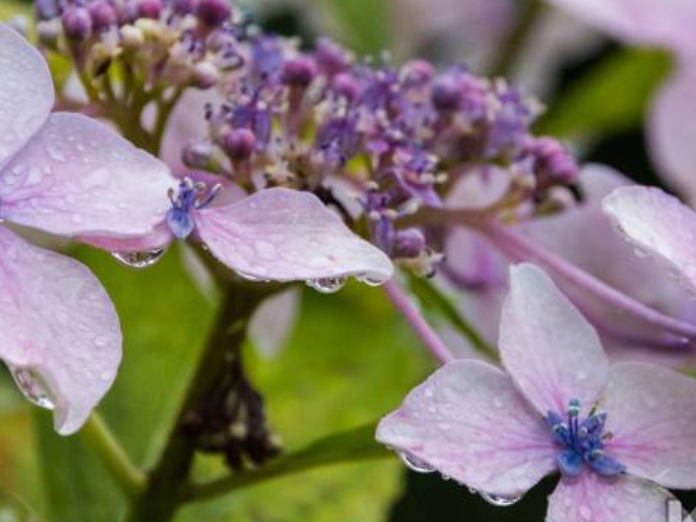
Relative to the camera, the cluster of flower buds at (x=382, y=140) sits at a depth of 0.218 meters.
